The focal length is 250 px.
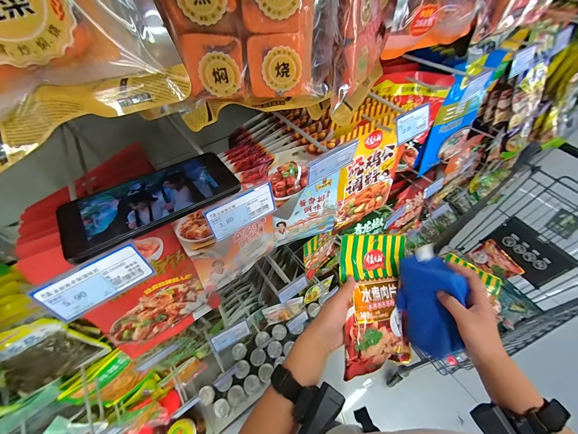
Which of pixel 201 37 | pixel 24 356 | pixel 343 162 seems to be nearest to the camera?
pixel 201 37

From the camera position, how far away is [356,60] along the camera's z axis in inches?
11.53

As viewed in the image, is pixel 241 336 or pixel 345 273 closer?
pixel 345 273

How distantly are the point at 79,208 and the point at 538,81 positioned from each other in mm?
1127

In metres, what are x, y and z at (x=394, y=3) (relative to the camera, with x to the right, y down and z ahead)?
(0.137, -0.275, 0.317)

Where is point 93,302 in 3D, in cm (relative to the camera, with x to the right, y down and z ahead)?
(-17.4, 7.6, 21.8)

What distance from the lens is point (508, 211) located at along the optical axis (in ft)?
3.206

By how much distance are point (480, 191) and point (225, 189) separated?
2014 mm

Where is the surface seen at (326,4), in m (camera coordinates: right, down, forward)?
(0.034, -0.196, 0.226)

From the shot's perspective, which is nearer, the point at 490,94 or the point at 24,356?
the point at 24,356

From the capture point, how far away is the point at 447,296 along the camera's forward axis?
37.7cm

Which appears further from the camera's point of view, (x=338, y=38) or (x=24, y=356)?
(x=24, y=356)

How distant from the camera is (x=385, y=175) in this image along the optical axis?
527 millimetres

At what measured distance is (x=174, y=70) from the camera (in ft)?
0.523

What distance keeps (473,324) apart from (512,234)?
876 millimetres

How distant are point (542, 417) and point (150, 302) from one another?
53.8cm

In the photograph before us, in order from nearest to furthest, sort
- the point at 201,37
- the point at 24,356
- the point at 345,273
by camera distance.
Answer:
1. the point at 201,37
2. the point at 345,273
3. the point at 24,356

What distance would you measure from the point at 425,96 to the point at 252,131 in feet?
1.382

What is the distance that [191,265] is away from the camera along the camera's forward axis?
37.7 centimetres

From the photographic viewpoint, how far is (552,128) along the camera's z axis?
1.324 metres

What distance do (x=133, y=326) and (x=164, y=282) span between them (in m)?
0.087

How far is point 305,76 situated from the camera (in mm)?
274

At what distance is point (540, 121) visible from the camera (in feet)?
4.184
